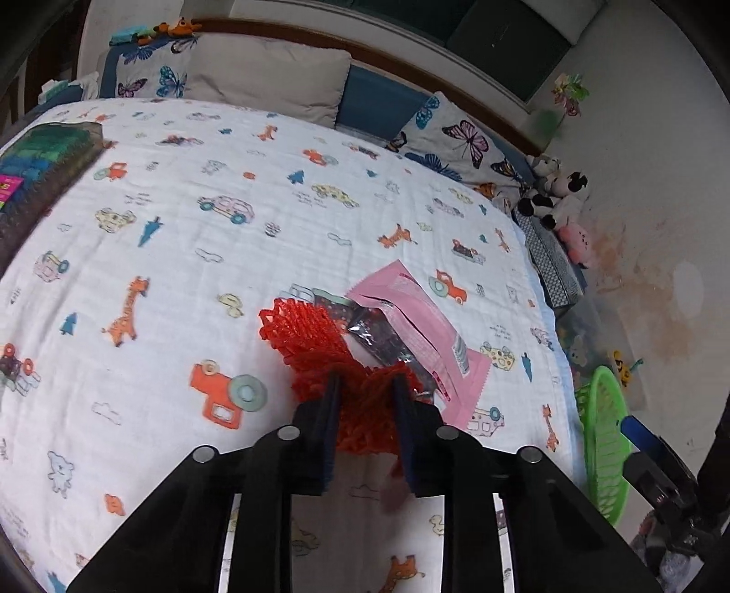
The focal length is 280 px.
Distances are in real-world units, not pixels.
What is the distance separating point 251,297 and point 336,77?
0.970 m

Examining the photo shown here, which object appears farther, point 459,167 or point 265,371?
point 459,167

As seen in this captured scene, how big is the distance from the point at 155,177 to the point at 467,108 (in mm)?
1443

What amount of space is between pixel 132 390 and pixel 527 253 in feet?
1.719

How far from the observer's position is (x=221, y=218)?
19.7 centimetres

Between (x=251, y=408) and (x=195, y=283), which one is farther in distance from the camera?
(x=195, y=283)

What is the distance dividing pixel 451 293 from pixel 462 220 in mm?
159

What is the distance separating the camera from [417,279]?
249mm

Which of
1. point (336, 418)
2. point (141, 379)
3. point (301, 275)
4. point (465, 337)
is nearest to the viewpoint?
point (336, 418)

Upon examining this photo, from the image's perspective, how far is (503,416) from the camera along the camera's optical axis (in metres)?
0.207

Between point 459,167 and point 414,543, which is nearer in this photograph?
point 414,543

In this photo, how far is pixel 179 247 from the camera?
169mm

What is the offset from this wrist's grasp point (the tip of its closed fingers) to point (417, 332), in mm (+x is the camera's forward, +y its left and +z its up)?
(37, -32, 21)

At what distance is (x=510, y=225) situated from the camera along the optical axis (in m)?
0.440

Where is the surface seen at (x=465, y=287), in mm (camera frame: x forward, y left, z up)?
(276, -105, 24)

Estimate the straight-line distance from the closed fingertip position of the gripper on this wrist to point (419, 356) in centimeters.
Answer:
5.0

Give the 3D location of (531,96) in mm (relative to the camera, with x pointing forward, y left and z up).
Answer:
(1272, -1179, 1510)

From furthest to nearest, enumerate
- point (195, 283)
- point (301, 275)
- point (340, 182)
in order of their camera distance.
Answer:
point (340, 182) > point (301, 275) > point (195, 283)

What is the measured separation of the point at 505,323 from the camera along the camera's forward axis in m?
0.275

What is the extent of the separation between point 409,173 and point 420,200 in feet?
0.231

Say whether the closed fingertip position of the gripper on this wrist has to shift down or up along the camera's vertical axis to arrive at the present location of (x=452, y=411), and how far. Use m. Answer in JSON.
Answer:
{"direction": "down", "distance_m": 0.034}

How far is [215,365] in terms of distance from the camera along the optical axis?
0.467ft

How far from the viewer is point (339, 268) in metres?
0.218

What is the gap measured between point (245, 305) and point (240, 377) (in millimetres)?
48

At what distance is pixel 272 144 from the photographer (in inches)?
11.15

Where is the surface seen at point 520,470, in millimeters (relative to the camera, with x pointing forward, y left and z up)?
(58, -42, -43)

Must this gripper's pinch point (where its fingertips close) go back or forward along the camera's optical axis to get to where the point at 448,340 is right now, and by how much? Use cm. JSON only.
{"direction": "forward", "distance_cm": 4.3}
